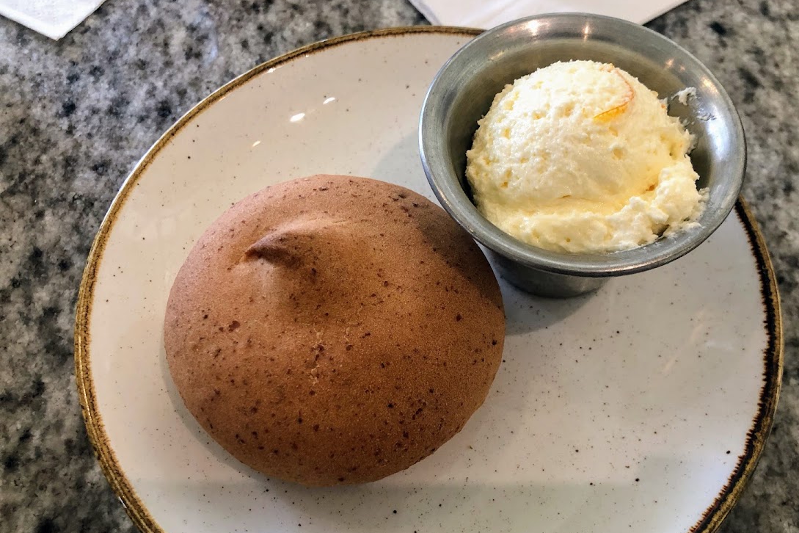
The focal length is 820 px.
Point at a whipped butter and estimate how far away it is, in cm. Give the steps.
Position in the image: (582, 161)
Opposite edges: (475, 140), (695, 183)
Span in pixels = √((695 − 475)² + (183 − 140)²) = 224 px
Physical span ≈ 5.3 cm
Distance from the camera = focal length × physical span ÷ span in pixels = 820 × 5.3 ÷ 224 = 19.4 cm
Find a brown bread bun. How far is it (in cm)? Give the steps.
Position in the image: (334, 329)
Opposite edges: (164, 344), (502, 316)
Span in pixels = √((502 − 164)² + (344 − 316)²) = 339 px
Physical span ≈ 7.7 cm
Distance from the camera = focal length × physical span ÷ span in pixels = 820 × 7.7 ÷ 339 = 18.6 cm
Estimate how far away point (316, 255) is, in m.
0.18
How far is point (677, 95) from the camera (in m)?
0.21
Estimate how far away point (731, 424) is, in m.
0.21
